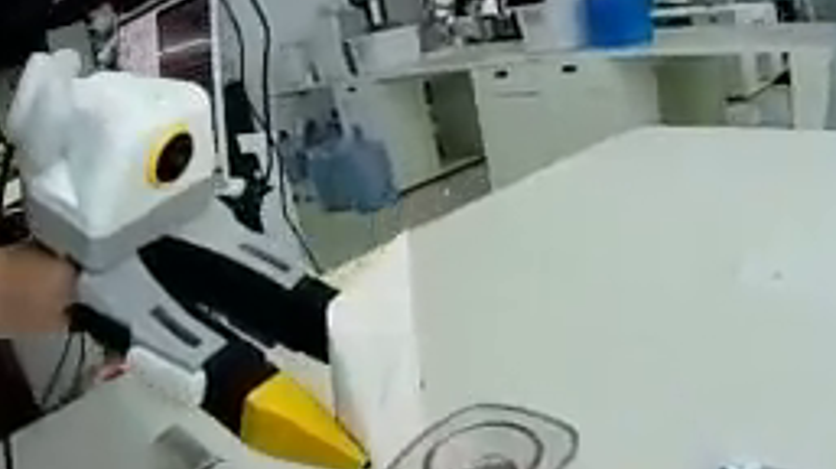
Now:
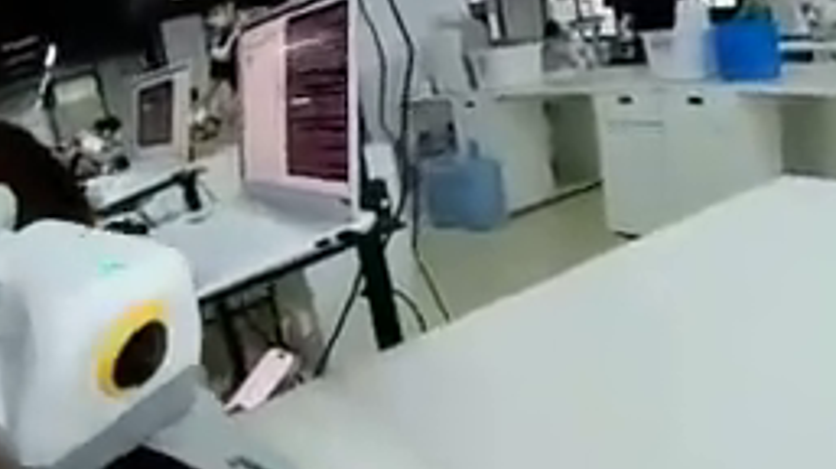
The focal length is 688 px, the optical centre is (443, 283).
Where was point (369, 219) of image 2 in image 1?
[240, 185]
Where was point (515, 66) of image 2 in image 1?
[393, 49]
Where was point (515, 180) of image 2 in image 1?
[401, 161]
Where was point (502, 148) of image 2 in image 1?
[385, 129]
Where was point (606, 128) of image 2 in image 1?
[485, 102]
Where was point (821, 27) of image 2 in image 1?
out of view
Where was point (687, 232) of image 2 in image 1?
[544, 181]
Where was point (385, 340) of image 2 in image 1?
hidden
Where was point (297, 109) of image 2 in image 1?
hidden
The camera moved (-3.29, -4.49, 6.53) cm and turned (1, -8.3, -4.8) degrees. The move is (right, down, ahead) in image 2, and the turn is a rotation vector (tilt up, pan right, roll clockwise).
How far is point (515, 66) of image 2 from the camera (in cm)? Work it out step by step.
Match in image 1: (393, 49)
Lens distortion: too large to triangulate
Depth by eye ≈ 377.2 cm
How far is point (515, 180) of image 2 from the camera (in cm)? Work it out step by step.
Match in image 1: (401, 161)
Lens distortion: small
With the camera's turn undone = (401, 161) rotated by (-1, 8.3, 4.8) degrees = (511, 174)
Parallax in y = 174 - 180 = -6 px, too small to triangulate
Depth by eye ≈ 385.0 cm
